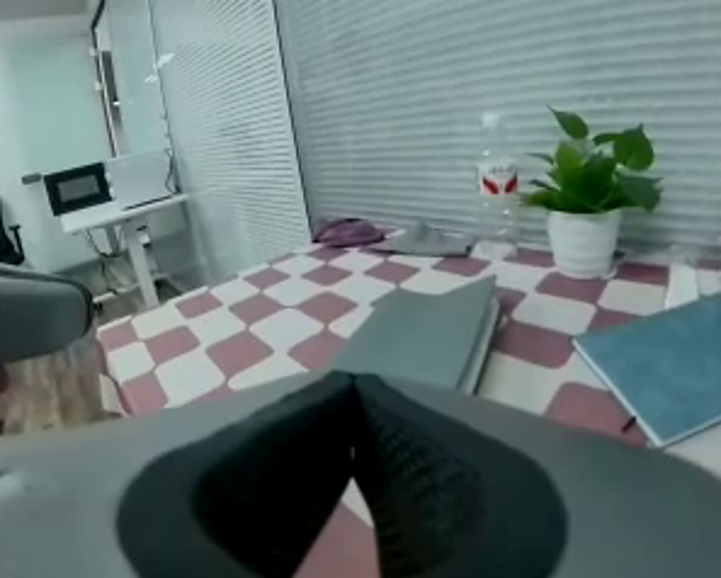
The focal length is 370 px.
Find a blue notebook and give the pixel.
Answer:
[697, 363]

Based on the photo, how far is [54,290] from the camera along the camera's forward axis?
0.12 m

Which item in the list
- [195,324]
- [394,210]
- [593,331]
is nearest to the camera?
[593,331]

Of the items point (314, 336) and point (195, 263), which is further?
point (195, 263)

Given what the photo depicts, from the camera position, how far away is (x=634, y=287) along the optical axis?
42.3 centimetres

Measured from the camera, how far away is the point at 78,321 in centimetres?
13.1

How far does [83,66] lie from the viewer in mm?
2513

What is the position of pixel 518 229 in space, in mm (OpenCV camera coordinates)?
(255, -88, 564)

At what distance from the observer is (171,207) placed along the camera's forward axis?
6.669 feet

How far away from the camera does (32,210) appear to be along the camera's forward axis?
2656 mm

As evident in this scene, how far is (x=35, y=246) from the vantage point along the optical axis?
2.76 metres

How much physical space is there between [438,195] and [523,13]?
1.251ft

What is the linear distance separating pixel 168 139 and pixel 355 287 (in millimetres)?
1667

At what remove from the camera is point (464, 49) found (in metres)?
0.55

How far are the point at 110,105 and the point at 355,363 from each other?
3.73 m

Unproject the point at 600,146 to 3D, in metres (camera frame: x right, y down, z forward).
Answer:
(0.361, -0.192, 0.461)

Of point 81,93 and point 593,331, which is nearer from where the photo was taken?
point 593,331

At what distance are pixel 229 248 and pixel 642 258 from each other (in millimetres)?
1503
